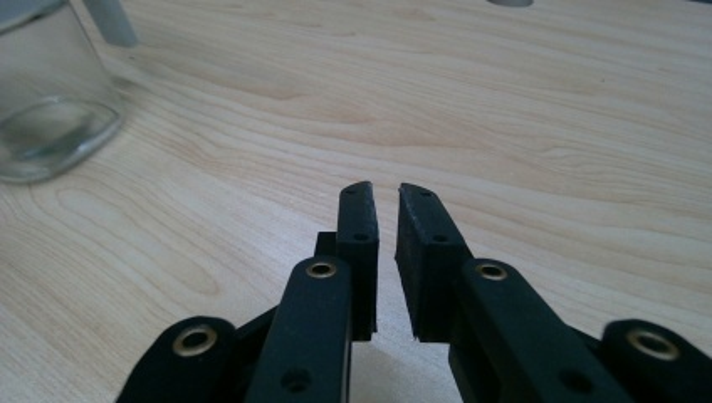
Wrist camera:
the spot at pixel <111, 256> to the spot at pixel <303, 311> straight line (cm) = 13.3
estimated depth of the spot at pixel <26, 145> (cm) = 18.5
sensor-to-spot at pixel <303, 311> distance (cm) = 6.0
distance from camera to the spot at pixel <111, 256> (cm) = 15.4
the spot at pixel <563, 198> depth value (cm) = 18.1
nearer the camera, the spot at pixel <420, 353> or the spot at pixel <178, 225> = spot at pixel <420, 353>
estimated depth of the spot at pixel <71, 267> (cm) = 15.0
